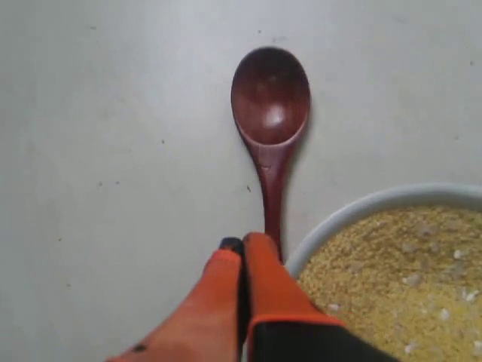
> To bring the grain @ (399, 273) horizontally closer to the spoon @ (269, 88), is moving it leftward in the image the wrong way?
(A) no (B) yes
(A) no
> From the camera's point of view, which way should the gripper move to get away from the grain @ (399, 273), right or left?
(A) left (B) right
(A) left
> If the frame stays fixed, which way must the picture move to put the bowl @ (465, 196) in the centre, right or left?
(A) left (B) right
(A) left
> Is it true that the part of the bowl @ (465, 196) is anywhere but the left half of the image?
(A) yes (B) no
(A) yes
